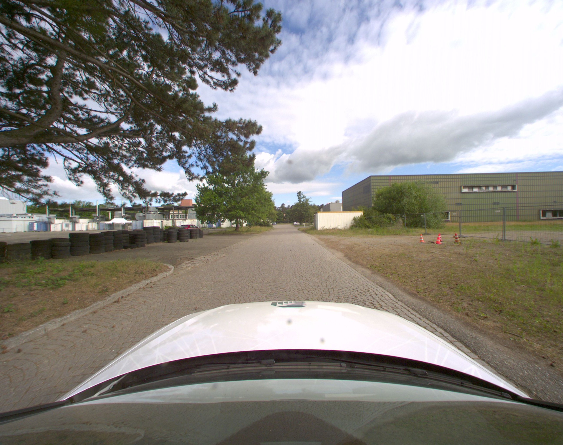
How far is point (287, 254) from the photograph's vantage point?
10034mm

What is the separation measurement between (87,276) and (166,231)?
49.4 feet

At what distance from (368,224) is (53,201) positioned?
27.1 metres

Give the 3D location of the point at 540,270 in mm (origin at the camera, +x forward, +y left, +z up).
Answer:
(5662, -6868, -1314)

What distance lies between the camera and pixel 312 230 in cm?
3023

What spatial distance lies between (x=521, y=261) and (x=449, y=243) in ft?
14.5

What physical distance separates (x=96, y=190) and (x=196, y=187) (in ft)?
71.5

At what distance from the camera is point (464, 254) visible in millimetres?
8389

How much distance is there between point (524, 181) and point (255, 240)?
5640 cm

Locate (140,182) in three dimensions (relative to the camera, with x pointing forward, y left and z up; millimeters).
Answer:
(11491, 7925, 2105)

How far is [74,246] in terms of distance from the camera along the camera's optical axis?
1060cm

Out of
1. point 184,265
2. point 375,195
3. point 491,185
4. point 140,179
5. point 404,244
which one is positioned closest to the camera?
point 184,265

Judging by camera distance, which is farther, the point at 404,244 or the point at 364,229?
the point at 364,229

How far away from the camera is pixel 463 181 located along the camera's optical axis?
4221 cm

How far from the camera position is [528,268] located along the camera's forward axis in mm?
5231

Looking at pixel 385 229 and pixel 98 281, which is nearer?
pixel 98 281

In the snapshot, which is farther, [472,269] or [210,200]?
[210,200]

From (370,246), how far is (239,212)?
17553mm

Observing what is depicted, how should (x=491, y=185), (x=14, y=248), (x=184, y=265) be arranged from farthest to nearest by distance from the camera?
(x=491, y=185)
(x=14, y=248)
(x=184, y=265)

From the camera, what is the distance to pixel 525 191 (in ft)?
138

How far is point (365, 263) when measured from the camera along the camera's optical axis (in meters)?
7.51

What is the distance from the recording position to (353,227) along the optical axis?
26.9 metres

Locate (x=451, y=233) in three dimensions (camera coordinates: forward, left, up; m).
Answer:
(19.09, -15.01, -1.05)
